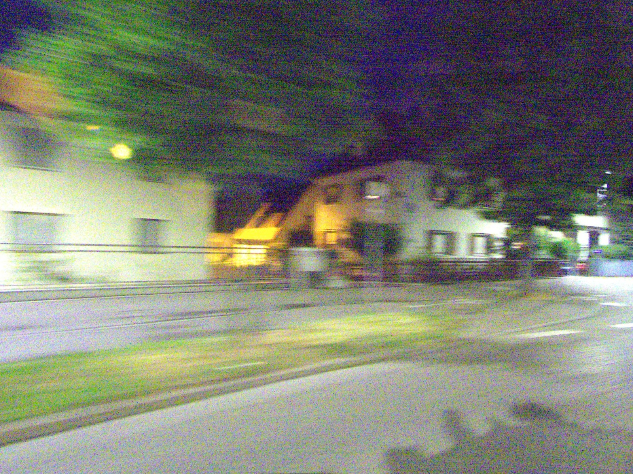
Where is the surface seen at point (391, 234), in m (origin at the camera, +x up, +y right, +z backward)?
(0.11, 3.61, -18.99)

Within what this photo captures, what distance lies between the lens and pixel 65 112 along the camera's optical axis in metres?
3.83

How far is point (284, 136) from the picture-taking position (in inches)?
183

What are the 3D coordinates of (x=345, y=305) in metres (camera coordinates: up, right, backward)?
(-1.50, 0.67, -8.95)

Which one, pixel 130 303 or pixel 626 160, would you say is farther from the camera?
pixel 626 160

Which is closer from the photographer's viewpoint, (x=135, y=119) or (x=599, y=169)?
(x=135, y=119)

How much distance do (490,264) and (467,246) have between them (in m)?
4.11

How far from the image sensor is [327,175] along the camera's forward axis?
26.7 meters

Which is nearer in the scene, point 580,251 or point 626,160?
point 626,160

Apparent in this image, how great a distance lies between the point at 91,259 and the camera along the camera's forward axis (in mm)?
14542

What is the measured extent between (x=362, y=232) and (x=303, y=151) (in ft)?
46.2

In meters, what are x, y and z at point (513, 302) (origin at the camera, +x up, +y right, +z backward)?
(-1.69, 5.23, -10.53)

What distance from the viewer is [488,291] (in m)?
12.6

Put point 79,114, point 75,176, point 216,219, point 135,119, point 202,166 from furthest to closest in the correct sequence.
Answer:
point 216,219 > point 75,176 > point 202,166 > point 79,114 > point 135,119

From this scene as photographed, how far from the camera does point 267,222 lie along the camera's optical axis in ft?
120

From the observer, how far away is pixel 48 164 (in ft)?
45.3

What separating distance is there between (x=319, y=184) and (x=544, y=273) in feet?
47.7

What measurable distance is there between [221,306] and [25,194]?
998 cm

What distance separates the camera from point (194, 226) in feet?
55.5

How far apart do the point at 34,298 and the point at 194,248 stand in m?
8.94

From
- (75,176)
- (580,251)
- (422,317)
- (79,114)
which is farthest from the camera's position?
(580,251)

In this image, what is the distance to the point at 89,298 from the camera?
8410mm

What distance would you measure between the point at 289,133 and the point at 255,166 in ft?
2.19
